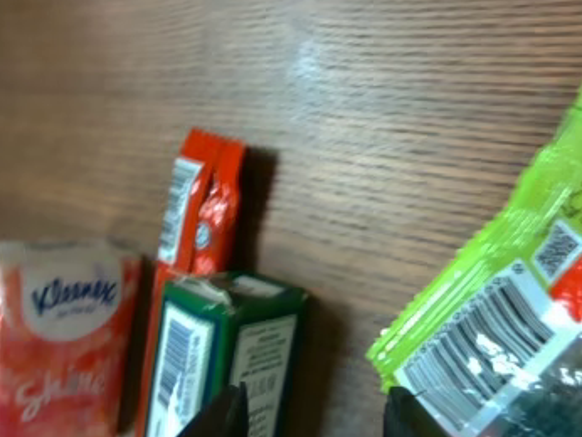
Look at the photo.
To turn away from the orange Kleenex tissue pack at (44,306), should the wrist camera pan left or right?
Right.
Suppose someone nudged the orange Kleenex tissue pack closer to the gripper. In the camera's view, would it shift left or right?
Right.
